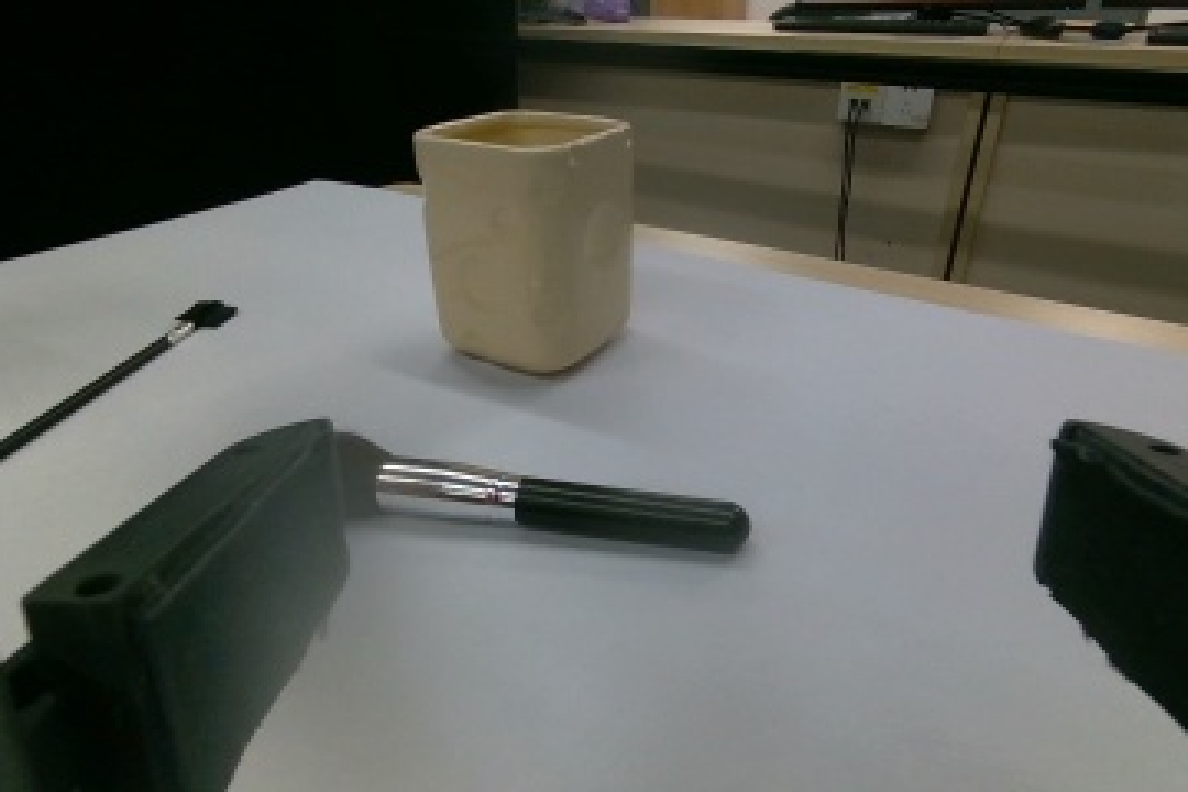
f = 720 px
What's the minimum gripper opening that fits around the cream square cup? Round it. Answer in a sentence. Side to side, the width of the cream square cup is about 4 inches.
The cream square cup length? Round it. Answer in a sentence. From one end to the other, the cream square cup is roughly 5 inches.
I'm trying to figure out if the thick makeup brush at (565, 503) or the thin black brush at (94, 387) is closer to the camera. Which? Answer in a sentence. Between the thin black brush at (94, 387) and the thick makeup brush at (565, 503), the nearer to the camera turns out to be the thick makeup brush.
